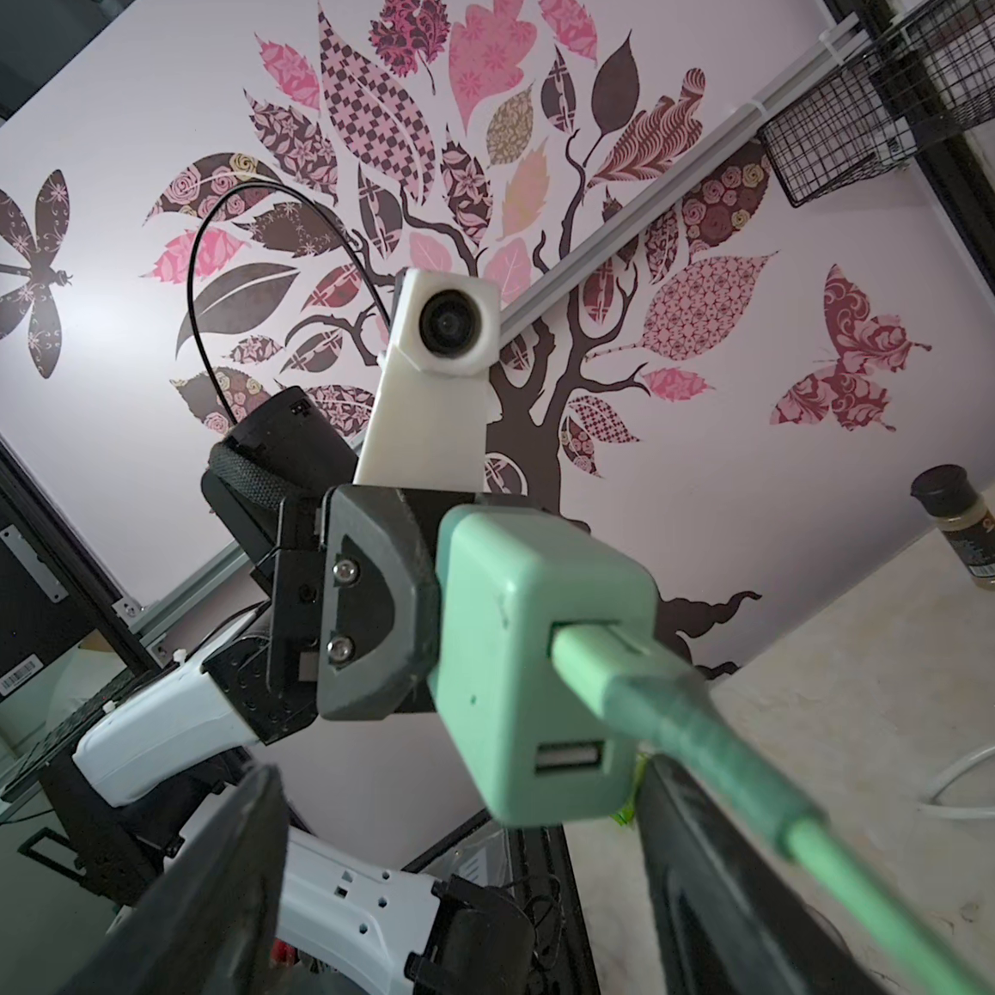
<question>If I want the fingers aimed exactly at the mint green plug at pixel (527, 576), how do I shift them without going forward? Give it in cm. A rough figure will do. Answer in a sentence.</question>
<answer>In the wrist camera view, aligning the jaws with the mint green plug at pixel (527, 576) takes a move of 1 cm right and 3 cm up.</answer>
<question>How far back from the lens is the mint green plug at pixel (527, 576)? Give it in cm. A rough figure will do. Answer in a sentence.</question>
<answer>The picture puts the mint green plug at pixel (527, 576) at a depth of 9 cm.</answer>
